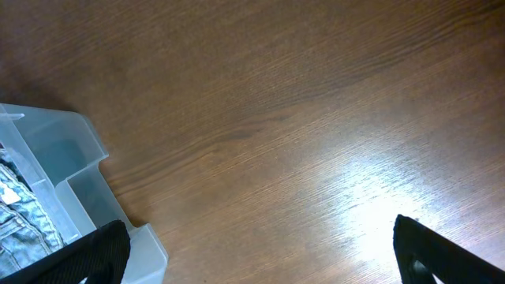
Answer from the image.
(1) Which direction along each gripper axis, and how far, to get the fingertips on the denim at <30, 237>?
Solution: 20.7 centimetres to the left; 11.1 centimetres down; 10.6 centimetres forward
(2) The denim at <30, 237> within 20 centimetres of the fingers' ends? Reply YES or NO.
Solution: NO
